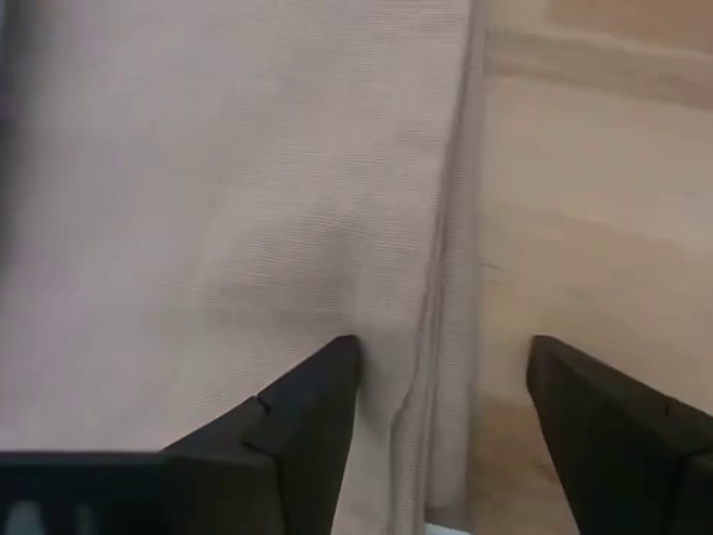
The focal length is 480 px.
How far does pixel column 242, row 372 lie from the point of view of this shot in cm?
11.5 cm.
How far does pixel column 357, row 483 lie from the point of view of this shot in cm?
10.7 cm.
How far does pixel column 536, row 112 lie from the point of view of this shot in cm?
10.4 cm.
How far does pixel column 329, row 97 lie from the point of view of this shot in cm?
11.2 cm.
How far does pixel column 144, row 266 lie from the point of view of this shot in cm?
12.2 cm.
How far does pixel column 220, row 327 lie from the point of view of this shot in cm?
11.6 cm.
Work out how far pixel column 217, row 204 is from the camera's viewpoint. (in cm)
Maybe 11.8 cm.
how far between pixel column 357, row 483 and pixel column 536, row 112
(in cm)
approx 9.1 cm
